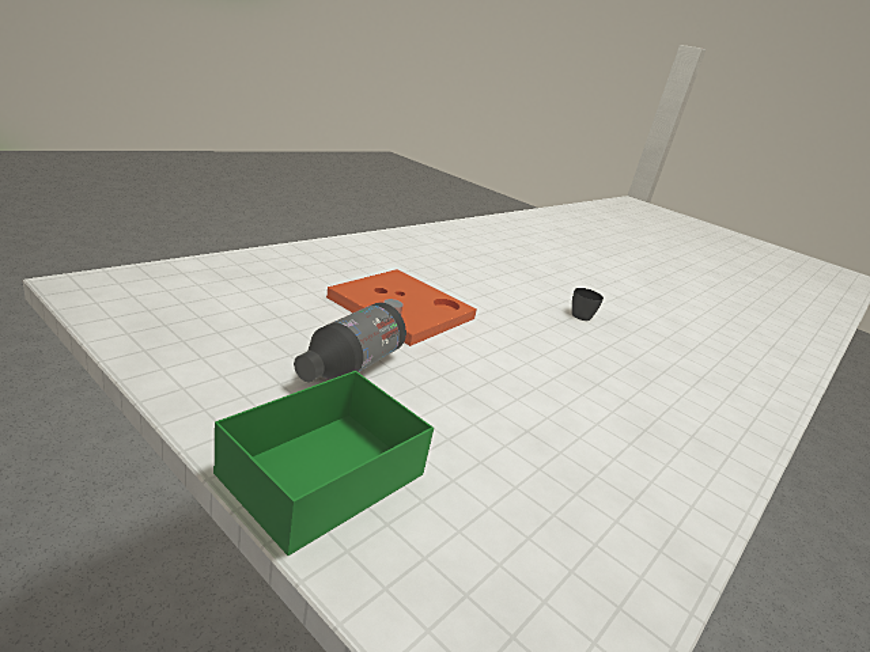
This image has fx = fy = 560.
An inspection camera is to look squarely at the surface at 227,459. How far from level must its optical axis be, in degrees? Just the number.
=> 0
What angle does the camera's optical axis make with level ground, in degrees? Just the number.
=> 26
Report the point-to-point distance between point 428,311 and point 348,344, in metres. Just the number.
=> 0.22
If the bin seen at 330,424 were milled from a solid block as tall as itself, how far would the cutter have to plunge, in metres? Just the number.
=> 0.05
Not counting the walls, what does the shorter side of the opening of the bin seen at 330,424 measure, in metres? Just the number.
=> 0.10
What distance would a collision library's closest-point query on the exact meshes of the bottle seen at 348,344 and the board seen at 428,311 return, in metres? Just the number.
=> 0.04
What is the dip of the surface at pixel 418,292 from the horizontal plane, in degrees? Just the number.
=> 0
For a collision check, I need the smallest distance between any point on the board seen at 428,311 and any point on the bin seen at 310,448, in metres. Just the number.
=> 0.17
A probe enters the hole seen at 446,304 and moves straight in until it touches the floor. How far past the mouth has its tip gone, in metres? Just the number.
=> 0.01
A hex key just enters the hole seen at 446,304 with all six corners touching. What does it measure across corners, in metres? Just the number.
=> 0.04
